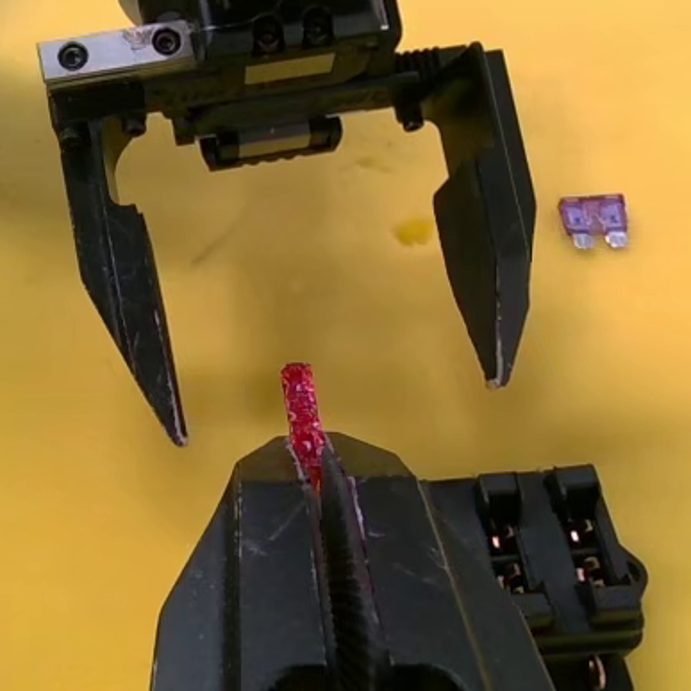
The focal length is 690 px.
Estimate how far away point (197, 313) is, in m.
0.216
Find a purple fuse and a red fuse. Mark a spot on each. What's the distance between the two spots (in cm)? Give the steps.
Purple fuse: at (593, 216), depth ≈ 21.3 cm
Red fuse: at (308, 440), depth ≈ 10.2 cm
Difference across the image ≈ 11.8 cm
Depth difference = 21.3 − 10.2 = 11.1 cm
Straight-line distance = √(difference across the image² + depth difference²) = √(11.8² + 11.1²) = 16.2 cm
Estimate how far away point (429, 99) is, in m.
0.177
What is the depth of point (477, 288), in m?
0.165
